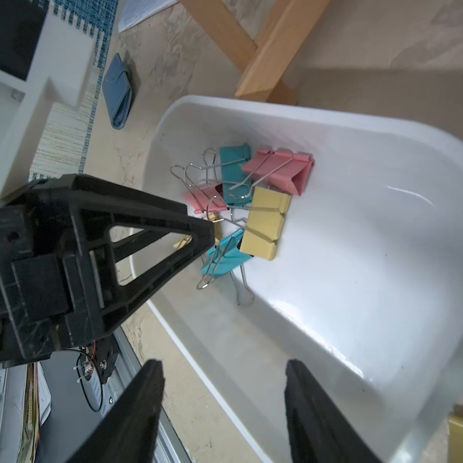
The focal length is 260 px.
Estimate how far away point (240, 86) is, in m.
0.176
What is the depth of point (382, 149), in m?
0.120
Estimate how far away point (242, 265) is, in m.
0.237
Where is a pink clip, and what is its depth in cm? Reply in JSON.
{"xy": [288, 174], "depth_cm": 19.0}
